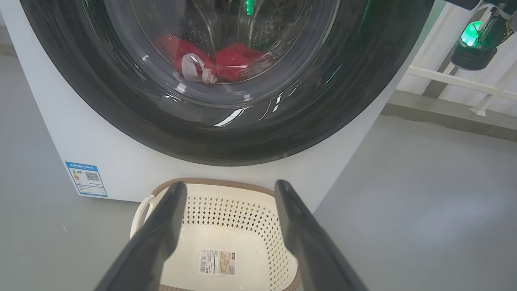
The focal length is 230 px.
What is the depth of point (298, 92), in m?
0.337
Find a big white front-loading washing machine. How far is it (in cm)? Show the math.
Position in the image: (224, 83)
Opposite edges: (35, 98), (388, 98)
Span in the image = 388 - 35 = 353 px
Physical span ≈ 60.7 cm
Distance from the camera = focal length * physical span / span in the image = 230 * 60.7 / 353 = 39.5 cm
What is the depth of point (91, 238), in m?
0.520
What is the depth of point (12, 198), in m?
0.562
